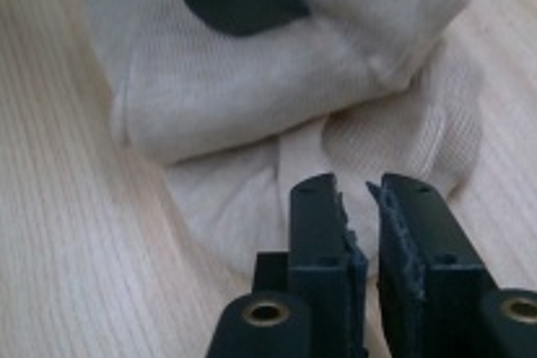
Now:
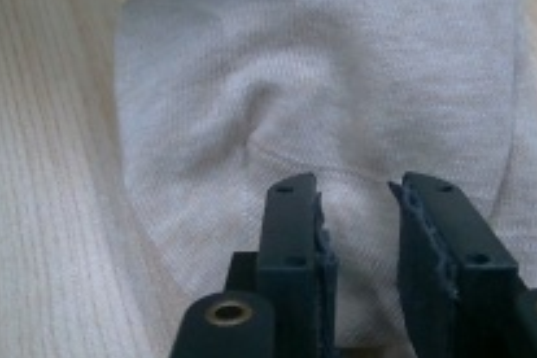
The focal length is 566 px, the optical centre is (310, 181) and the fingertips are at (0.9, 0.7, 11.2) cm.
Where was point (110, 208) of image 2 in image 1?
[106, 187]
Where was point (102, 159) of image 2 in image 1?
[97, 144]
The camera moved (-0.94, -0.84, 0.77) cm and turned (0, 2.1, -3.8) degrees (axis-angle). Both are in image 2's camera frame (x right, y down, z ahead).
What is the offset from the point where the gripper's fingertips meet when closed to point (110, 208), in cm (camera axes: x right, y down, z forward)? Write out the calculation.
Same point in image 1: (106, 187)
Lens distortion: small
Without the rotation = (106, 187) rotated by (0, -2.1, 3.8) degrees = (82, 173)
Parallax in y = 173 - 208 = -35 px
Pixels from centre = 173 - 181 = -8 px
Depth = (focal length · move down - pixels from centre · move ahead) / parallax = (566 · (-0.84) - (-8) · 0.77) / (-35) = (-475.44 - (-6.16)) / (-35) = -469.28 / (-35) = 13.4 cm
Right of the camera = (x - centre x) · depth / focal length = (110 - 310) · 13.4 / 566 = -4.7 cm
Down from the camera = (y - centre y) · depth / focal length = (208 - 181) · 13.4 / 566 = 0.6 cm
Offset = (right, down, depth) - fingertips = (-4.7, 0.6, 13.4) - (0.9, 0.7, 11.2) = (-5.6, -0.1, 2.2) cm
Between the fingers? no
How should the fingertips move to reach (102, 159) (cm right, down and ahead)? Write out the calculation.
Same point in image 1: (97, 144)
Lens distortion: small
Without the rotation = (97, 144) rotated by (0, -2.1, 3.8) degrees = (76, 129)
Parallax in y = 129 - 159 = -30 px
Pixels from centre = 129 - 181 = -52 px
Depth = (focal length · move down - pixels from centre · move ahead) / parallax = (566 · (-0.84) - (-52) · 0.77) / (-30) = (-475.44 - (-40.04)) / (-30) = -435.4 / (-30) = 14.5 cm
Right of the camera = (x - centre x) · depth / focal length = (102 - 310) · 14.5 / 566 = -5.3 cm
Down from the camera = (y - centre y) · depth / focal length = (159 - 181) · 14.5 / 566 = -0.6 cm
Offset = (right, down, depth) - fingertips = (-5.3, -0.6, 14.5) - (0.9, 0.7, 11.2) = (-6.2, -1.3, 3.3) cm
Between the fingers? no
